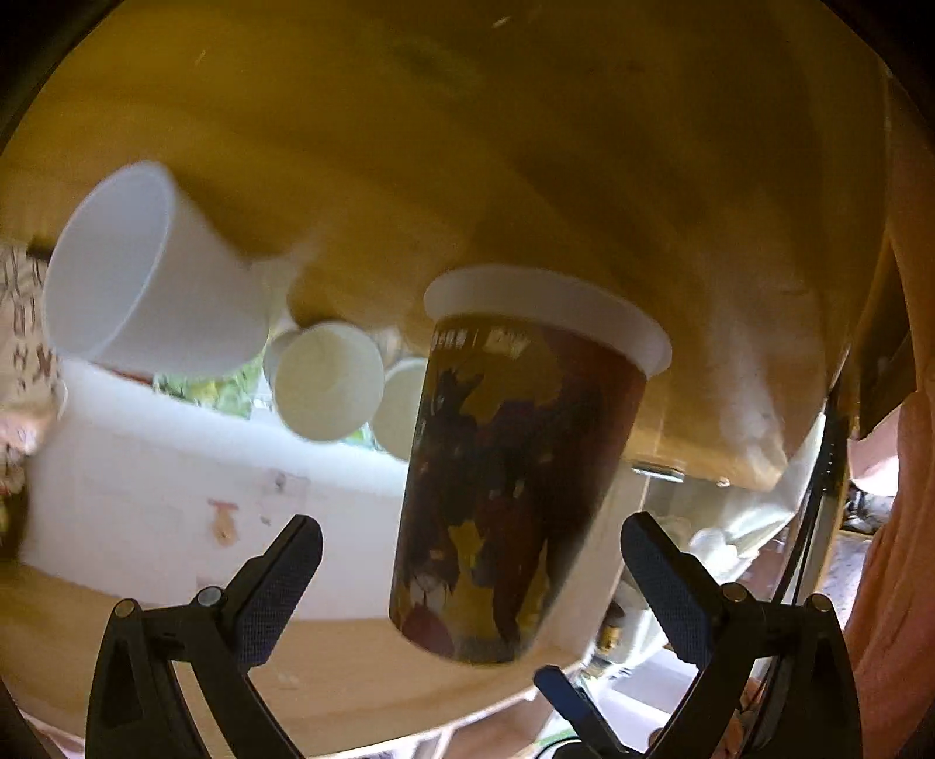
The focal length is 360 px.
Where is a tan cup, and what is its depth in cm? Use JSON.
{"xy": [540, 362], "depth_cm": 8.0}
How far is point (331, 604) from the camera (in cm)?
53.7
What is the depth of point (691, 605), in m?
0.069
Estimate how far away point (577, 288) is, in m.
0.078
